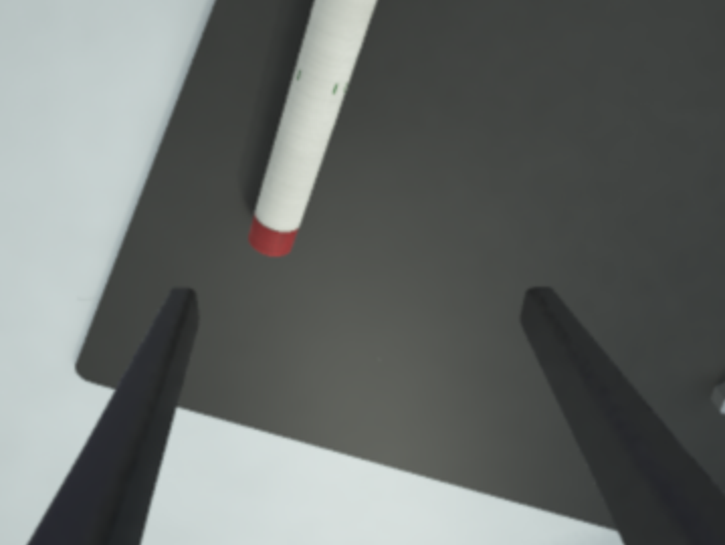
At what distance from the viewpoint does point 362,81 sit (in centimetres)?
18.4

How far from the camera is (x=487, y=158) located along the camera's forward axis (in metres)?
0.207

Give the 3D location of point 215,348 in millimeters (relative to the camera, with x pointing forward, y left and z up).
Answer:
(254, 66, -33)

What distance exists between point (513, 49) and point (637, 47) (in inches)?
1.51

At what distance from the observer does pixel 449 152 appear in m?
0.204

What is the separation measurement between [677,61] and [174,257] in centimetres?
18.5

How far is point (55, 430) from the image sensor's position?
0.284m

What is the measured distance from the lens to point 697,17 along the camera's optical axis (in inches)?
7.21

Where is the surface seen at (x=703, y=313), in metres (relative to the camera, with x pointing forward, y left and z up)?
(0.267, -0.146, -0.017)

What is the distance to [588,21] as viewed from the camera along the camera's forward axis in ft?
0.591

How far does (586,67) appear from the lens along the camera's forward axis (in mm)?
190

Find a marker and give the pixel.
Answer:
(322, 73)

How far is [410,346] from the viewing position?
0.264 metres
